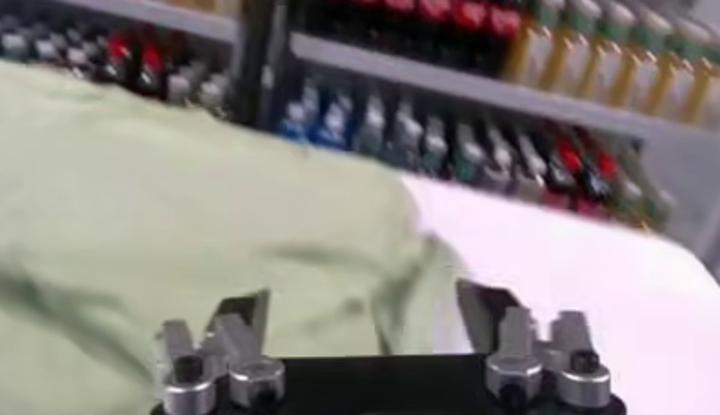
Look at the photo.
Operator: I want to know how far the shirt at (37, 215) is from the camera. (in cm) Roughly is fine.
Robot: Maybe 35 cm.
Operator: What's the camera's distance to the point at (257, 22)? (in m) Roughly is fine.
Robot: The camera is 1.08 m from the point at (257, 22).
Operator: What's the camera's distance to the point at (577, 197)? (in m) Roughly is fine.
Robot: Estimated at 1.26 m.
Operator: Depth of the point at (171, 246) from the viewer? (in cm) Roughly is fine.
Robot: Maybe 35 cm.
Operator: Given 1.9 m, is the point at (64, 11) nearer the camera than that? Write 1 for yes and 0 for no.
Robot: 1
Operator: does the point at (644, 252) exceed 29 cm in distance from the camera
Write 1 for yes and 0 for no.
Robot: 1
